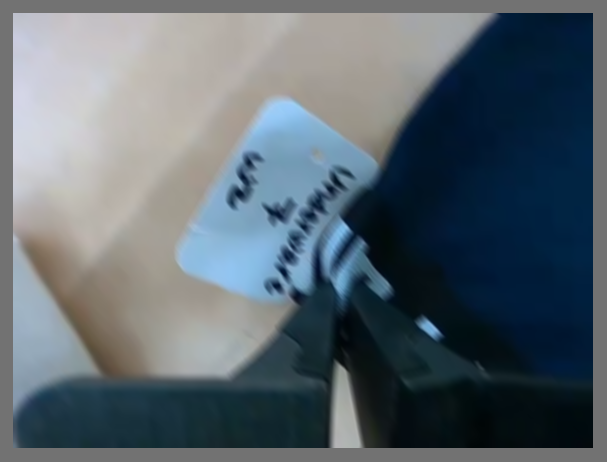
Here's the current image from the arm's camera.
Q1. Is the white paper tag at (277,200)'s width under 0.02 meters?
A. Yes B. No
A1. B

